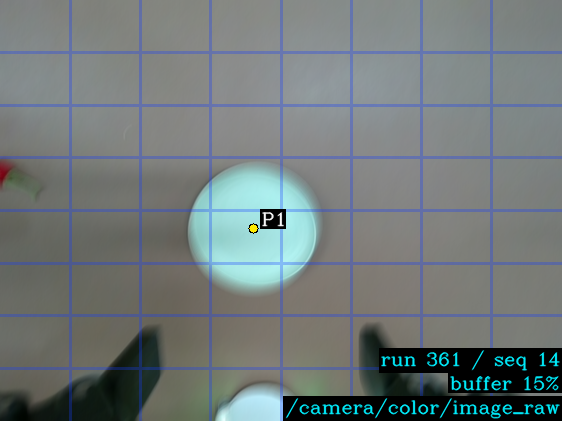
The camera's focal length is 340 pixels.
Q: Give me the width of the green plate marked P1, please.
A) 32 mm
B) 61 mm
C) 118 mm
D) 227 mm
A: D)
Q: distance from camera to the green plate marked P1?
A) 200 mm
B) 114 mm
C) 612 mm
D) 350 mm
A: C)
